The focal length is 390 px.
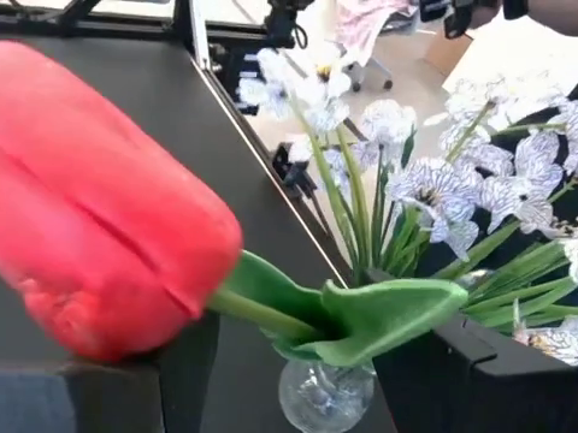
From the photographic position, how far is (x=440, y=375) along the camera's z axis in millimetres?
68

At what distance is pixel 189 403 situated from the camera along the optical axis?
73 millimetres

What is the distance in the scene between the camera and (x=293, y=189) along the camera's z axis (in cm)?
56.8

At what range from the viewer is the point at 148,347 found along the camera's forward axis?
5.9cm

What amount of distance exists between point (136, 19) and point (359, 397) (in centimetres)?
78.4

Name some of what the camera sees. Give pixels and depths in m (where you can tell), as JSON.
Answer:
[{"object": "bloom", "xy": [112, 217], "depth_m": 0.056}, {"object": "red tulip", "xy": [77, 206], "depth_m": 0.056}, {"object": "clear glass vase", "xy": [323, 391]}, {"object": "green leaf", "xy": [389, 315], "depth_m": 0.079}]

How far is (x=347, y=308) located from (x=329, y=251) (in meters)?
0.435

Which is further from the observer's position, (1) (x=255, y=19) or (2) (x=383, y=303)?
(1) (x=255, y=19)

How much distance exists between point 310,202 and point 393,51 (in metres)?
3.558

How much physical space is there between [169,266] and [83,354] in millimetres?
18

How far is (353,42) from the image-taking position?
282.3 cm

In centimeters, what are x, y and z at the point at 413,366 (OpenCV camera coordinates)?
(2.4, 2.9, 7.7)

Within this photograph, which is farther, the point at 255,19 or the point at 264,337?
the point at 255,19

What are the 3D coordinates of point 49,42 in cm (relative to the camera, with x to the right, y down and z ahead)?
(-40.6, -29.6, 63.0)

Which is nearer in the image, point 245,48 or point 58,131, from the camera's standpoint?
point 58,131

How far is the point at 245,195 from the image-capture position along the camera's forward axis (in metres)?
0.539

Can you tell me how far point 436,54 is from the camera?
365.2 centimetres

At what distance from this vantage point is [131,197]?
2.27 inches
